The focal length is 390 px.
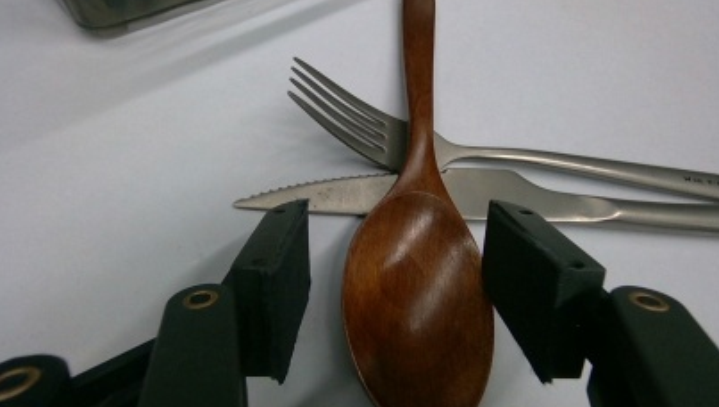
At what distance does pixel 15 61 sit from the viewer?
14.1 cm

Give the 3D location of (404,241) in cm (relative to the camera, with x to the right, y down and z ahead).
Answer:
(1.1, 0.9, 9.3)

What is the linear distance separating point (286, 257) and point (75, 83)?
0.122 metres

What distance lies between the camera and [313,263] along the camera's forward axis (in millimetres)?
119

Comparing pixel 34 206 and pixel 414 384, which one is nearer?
pixel 414 384

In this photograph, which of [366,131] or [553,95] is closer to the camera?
[366,131]

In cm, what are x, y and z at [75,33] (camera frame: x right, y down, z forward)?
(-11.0, -6.6, 15.1)

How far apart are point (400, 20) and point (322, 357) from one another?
0.504 feet

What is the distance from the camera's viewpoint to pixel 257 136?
0.459ft

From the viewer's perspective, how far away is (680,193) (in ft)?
0.497

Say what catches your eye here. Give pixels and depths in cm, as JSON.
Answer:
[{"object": "knife", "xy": [343, 195], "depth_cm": 13.1}, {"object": "wooden spoon", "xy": [418, 293], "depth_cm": 8.8}, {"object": "fork", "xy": [379, 132], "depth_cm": 14.0}]

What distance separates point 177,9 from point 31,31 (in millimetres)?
53

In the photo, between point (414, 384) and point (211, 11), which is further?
point (211, 11)

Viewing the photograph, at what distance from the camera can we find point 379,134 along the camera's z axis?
5.51 inches

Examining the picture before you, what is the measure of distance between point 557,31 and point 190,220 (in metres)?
0.198

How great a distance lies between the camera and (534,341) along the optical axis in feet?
0.240

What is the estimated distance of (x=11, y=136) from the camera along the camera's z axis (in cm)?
12.7

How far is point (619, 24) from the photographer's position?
210 mm
